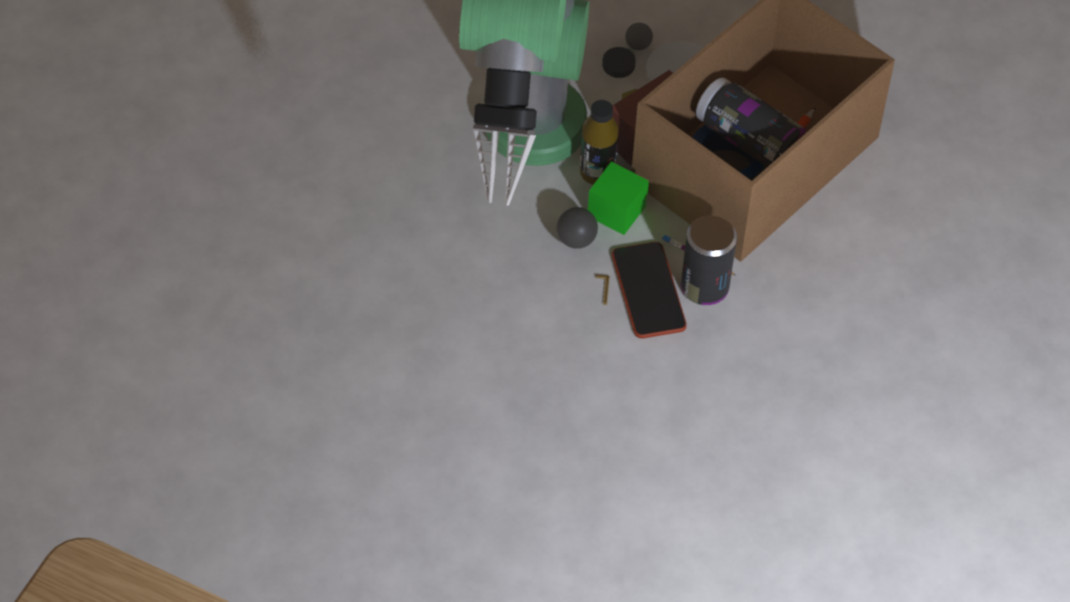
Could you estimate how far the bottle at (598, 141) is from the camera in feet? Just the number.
12.1
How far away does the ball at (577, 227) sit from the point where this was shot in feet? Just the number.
12.0
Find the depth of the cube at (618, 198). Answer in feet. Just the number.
12.1
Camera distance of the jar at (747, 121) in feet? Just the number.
12.1
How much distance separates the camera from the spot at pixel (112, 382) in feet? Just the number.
11.7
